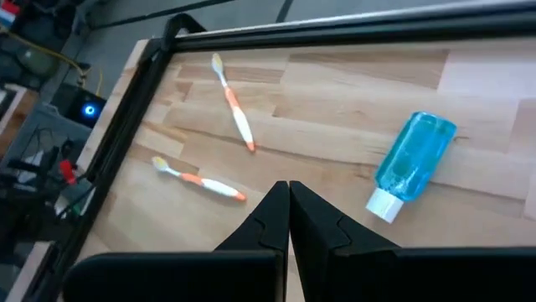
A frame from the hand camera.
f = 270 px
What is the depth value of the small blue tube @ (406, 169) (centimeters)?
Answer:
The z-distance from the camera to the small blue tube @ (406, 169) is 20.3 cm.
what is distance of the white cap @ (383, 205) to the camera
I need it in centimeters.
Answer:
From the viewpoint of this photo, the white cap @ (383, 205) is 20.4 cm away.
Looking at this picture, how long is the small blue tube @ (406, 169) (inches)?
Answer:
Taking its longest dimension, the small blue tube @ (406, 169) measures about 3.4 in.
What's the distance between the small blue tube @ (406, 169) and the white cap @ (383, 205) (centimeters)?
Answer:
Measured point to point, the small blue tube @ (406, 169) and the white cap @ (383, 205) are 3.2 cm apart.
